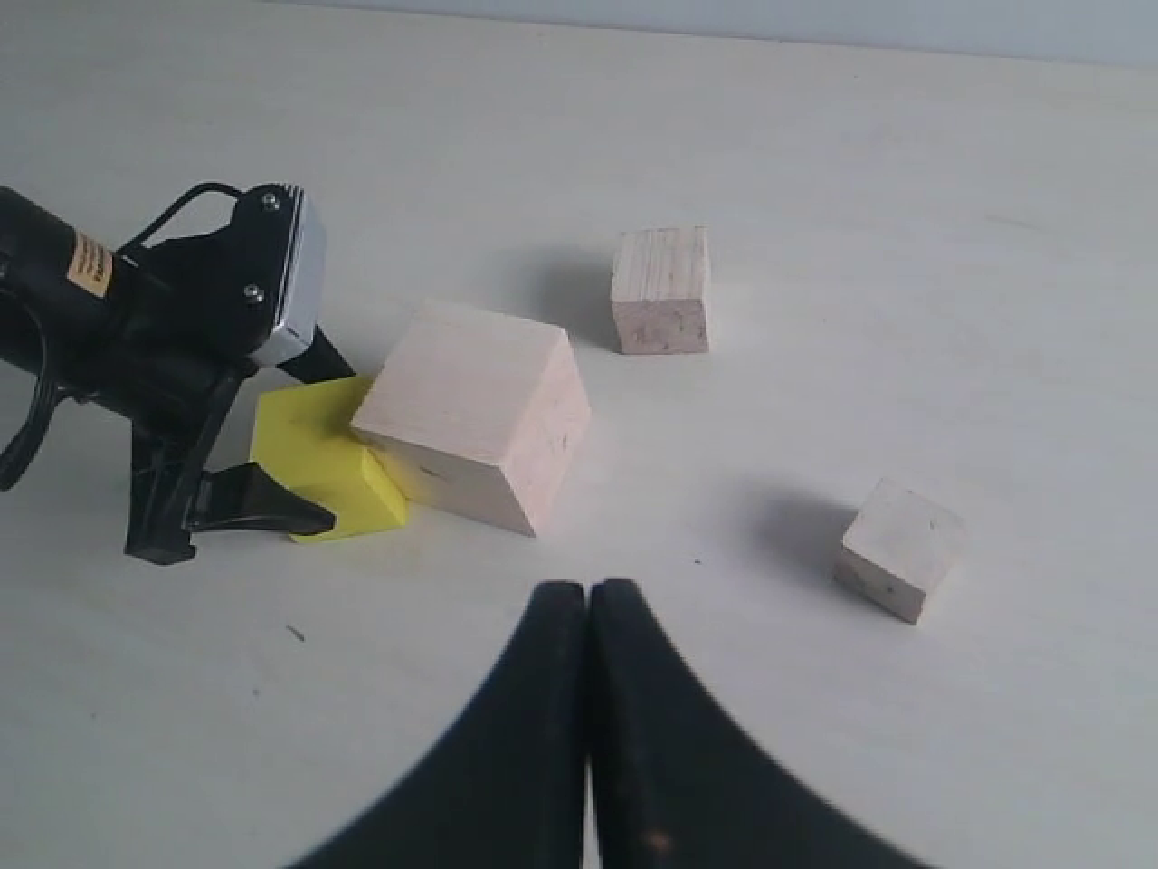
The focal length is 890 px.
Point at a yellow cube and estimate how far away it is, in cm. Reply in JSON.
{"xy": [308, 448], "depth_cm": 44.1}
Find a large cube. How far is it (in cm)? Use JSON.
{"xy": [476, 411], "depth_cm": 40.9}
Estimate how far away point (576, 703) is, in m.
0.09
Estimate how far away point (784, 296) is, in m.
0.51
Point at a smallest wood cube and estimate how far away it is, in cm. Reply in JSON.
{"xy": [661, 276], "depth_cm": 47.2}
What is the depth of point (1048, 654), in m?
0.38
